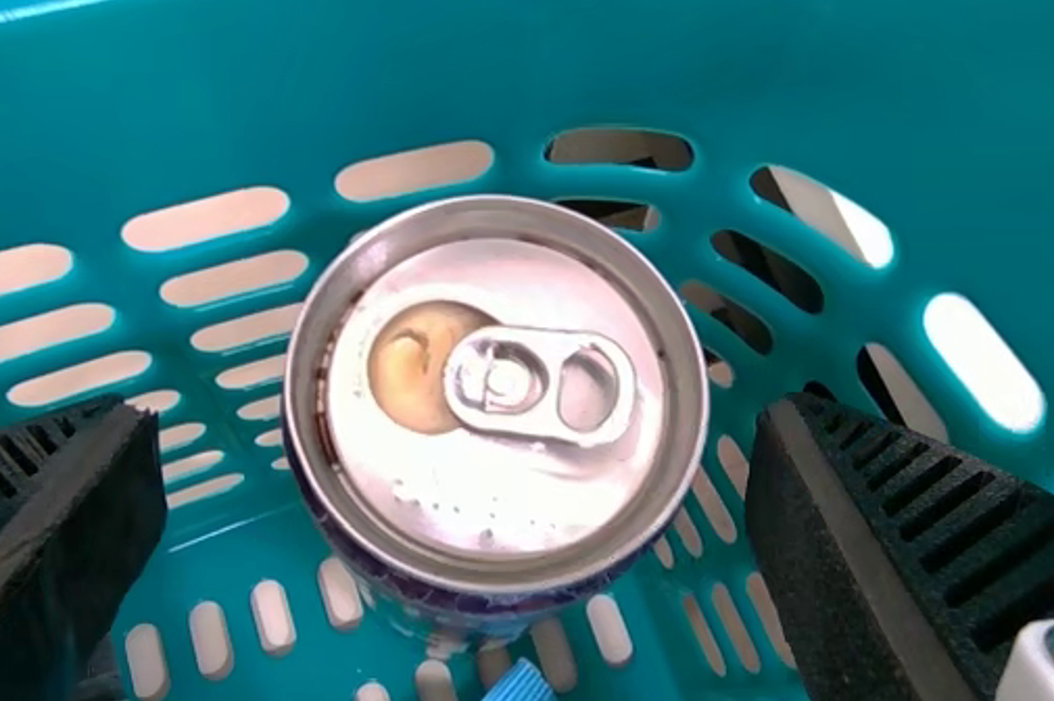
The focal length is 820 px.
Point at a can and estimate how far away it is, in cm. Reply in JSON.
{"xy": [495, 380], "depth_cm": 10.7}
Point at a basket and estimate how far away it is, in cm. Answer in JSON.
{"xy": [82, 134], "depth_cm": 10.4}
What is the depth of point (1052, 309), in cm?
10.3
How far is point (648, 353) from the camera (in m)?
0.111
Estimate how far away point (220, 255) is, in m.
0.136
